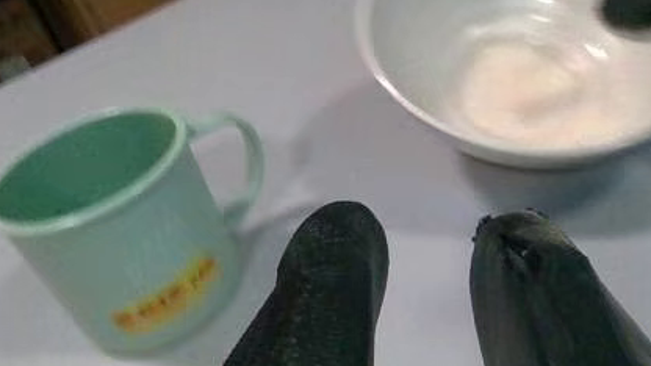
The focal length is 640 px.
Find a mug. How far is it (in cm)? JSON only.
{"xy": [122, 222], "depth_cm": 23.8}
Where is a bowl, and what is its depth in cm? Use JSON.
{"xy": [531, 39], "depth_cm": 35.0}
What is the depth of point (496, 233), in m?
0.086
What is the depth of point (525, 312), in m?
0.071
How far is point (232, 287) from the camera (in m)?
0.292
